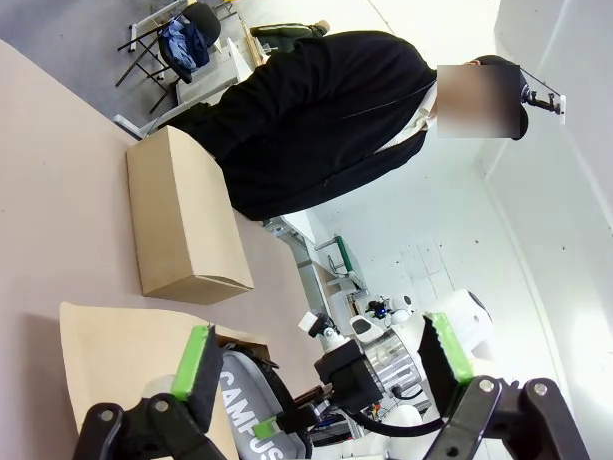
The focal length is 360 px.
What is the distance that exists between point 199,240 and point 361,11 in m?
3.268

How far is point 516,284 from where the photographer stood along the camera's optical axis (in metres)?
3.200

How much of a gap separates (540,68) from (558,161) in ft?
2.439

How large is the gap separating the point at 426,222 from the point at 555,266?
4.750ft

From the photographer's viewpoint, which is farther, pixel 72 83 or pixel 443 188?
pixel 443 188

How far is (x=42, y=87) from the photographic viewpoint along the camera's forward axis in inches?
14.19

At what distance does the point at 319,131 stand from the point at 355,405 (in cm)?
58.0

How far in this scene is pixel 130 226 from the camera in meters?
0.475

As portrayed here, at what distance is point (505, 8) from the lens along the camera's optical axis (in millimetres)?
2256

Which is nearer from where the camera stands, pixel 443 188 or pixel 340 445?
pixel 340 445

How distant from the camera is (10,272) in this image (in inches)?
10.13

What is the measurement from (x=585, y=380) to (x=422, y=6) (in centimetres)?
363.6

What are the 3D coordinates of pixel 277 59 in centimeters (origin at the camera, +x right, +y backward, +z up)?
(-6.1, -71.1, 36.2)

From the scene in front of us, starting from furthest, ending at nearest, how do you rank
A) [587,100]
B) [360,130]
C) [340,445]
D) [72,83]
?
[587,100], [72,83], [340,445], [360,130]

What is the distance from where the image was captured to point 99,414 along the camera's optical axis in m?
0.083

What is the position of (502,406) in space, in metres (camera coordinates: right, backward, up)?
(0.058, -0.088, -0.052)

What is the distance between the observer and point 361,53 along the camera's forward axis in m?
0.710

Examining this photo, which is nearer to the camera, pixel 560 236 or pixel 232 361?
pixel 232 361

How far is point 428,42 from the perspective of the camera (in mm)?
2972

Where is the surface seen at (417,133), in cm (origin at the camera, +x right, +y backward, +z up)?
(27.6, -85.3, 24.0)

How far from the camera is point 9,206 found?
0.276m

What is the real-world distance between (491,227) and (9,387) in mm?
3953

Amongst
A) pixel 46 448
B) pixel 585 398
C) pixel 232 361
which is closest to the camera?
pixel 46 448
